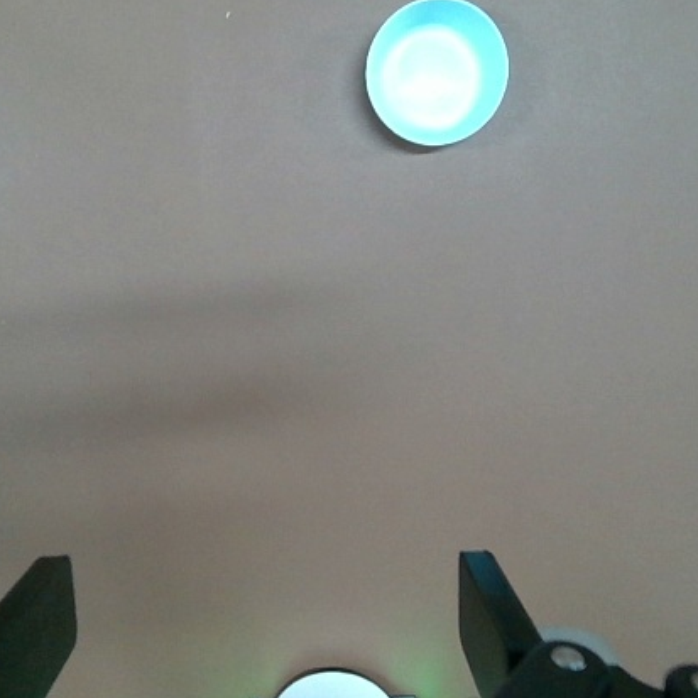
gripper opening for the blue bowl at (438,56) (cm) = 12
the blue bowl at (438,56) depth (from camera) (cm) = 58
